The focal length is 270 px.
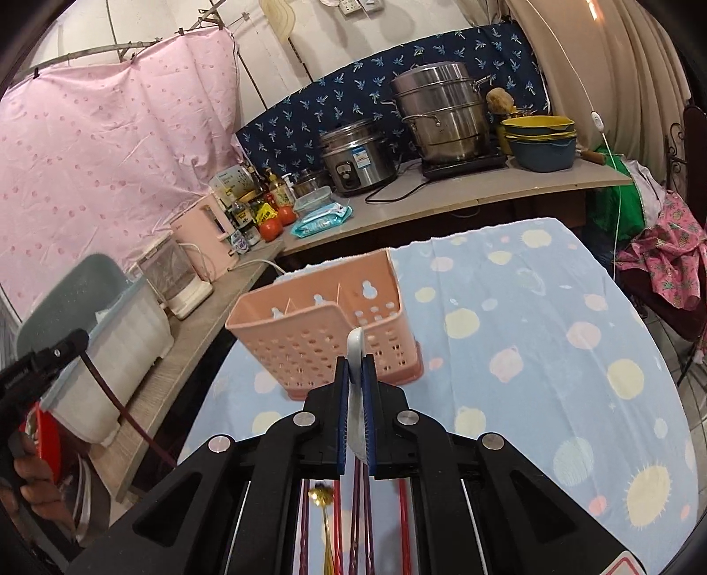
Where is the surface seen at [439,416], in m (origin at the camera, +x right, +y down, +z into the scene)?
(0.088, 0.125, 0.259)

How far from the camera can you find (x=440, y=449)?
0.062 meters

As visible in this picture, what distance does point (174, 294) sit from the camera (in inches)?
26.04

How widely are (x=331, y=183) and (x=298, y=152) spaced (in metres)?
0.268

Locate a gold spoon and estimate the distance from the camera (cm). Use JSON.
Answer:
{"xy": [320, 496], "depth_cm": 22.2}

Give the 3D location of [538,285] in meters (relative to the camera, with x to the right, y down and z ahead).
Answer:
(0.270, -0.018, 0.338)

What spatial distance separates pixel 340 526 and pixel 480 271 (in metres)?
0.408

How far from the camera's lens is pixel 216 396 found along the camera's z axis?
1.346ft

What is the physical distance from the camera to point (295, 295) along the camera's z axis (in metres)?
0.313

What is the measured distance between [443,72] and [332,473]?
2.917 ft

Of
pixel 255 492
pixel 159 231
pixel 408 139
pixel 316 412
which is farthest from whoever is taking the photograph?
pixel 408 139

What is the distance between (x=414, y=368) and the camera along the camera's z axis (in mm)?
305

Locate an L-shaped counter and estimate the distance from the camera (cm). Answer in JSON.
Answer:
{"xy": [441, 204], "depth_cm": 63.2}

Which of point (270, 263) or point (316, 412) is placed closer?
point (316, 412)

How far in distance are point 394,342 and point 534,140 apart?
670 millimetres

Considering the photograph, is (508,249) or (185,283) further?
(185,283)

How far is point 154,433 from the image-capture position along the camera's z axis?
13.55 inches

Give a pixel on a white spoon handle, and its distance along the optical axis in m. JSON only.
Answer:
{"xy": [356, 345], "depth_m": 0.114}

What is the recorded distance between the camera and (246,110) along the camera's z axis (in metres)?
1.129

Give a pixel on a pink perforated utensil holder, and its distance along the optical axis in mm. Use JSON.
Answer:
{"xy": [327, 327], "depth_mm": 259}

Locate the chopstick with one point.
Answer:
(110,394)

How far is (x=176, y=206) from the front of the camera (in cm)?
84.3
